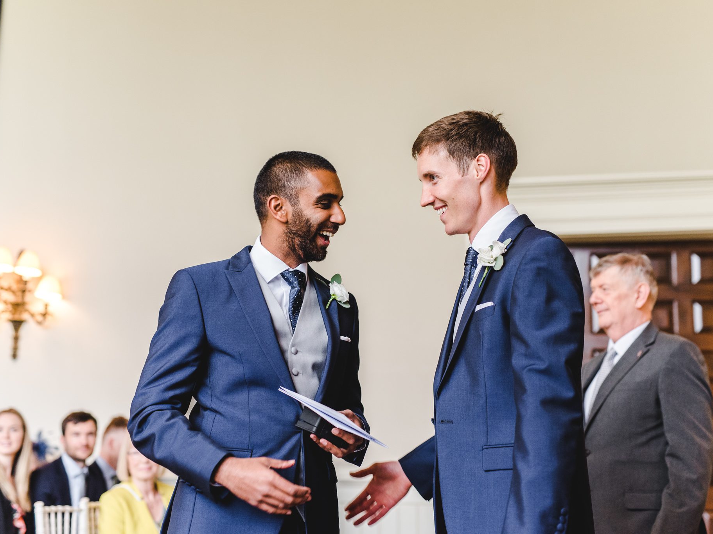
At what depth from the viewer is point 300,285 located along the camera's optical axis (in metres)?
2.23

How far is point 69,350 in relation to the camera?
4.91 metres

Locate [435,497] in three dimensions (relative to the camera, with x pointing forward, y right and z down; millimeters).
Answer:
(1892, 201, 589)

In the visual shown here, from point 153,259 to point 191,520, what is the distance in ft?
10.5

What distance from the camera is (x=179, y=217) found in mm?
4901

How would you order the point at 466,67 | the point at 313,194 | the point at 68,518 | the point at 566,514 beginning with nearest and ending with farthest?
the point at 566,514, the point at 313,194, the point at 68,518, the point at 466,67

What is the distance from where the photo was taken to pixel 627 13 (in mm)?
4609

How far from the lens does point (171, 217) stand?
4.91 m

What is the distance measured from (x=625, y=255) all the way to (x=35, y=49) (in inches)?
167

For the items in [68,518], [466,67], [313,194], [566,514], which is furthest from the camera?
[466,67]

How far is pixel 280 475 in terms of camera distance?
6.27ft

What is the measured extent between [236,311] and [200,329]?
0.37ft

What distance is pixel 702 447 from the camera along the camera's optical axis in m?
3.02

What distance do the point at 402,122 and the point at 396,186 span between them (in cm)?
42

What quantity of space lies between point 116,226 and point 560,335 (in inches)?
156

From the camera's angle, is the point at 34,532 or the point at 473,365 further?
the point at 34,532

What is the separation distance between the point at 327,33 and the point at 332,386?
336 cm

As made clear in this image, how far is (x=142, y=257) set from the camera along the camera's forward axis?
4.91 metres

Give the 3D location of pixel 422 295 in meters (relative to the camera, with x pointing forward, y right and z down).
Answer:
(4.55, 0.41, 0.17)

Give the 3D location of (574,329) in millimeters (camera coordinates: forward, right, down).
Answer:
(1658, 487, 140)

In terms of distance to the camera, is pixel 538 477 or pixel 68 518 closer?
pixel 538 477

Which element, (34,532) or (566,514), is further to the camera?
(34,532)

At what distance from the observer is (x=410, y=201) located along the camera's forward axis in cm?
465
